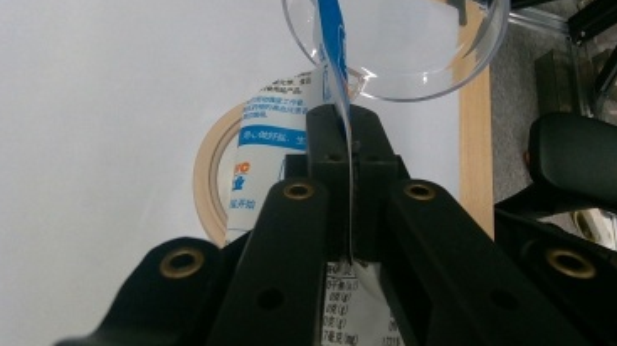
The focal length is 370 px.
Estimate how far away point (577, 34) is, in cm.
136.1
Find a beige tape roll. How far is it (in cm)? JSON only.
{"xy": [221, 135], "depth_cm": 15.7}
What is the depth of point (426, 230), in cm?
6.6
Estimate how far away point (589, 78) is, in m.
1.320
